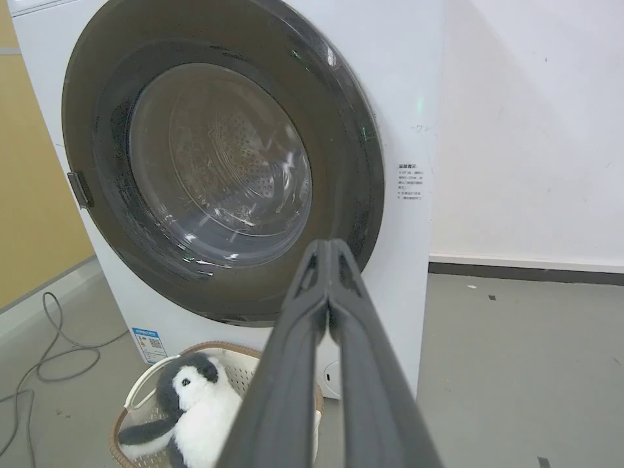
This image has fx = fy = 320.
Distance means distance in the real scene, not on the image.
The Euclidean distance from the spot at pixel column 450, row 221 to the spot at pixel column 211, row 336 measures 70.4 cm.
The Euclidean distance from the spot at pixel column 197, row 179 to the spot at pixel column 52, row 236 measures 84.8 cm.
The Euclidean distance from the spot at pixel column 597, row 327 to the spot at pixel column 459, row 433 measures 49.2 cm.
Of the spot at pixel column 459, row 433 and the spot at pixel column 597, row 327, the lower depth value goes to the spot at pixel column 459, row 433.
Between the spot at pixel column 211, row 336 and the spot at pixel column 52, row 236, the lens is nearest to the spot at pixel column 211, row 336.
For the spot at pixel column 197, row 179 versus the spot at pixel column 450, row 221, closer to the camera is the spot at pixel column 197, row 179.
Looking through the camera, the spot at pixel column 55, row 353 is about 86.4 cm away.
